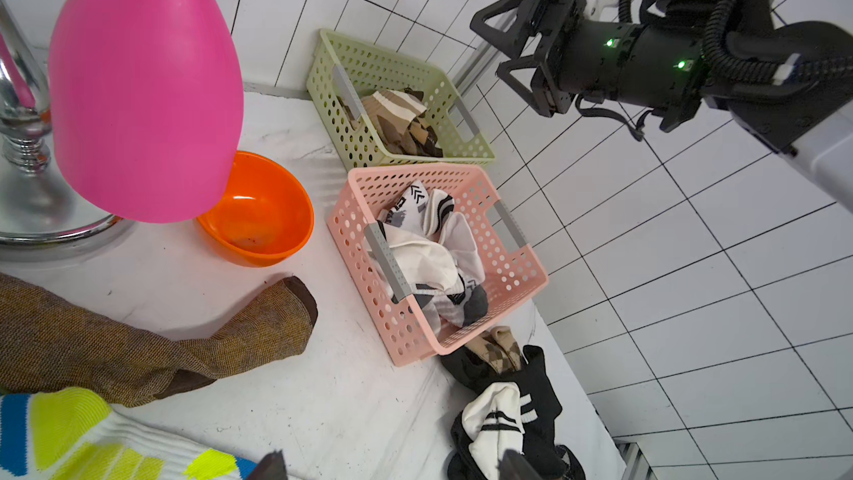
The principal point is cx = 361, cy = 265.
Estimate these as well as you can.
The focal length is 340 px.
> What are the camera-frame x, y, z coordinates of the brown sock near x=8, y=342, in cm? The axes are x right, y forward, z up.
(-22.2, 20.4, -4.0)
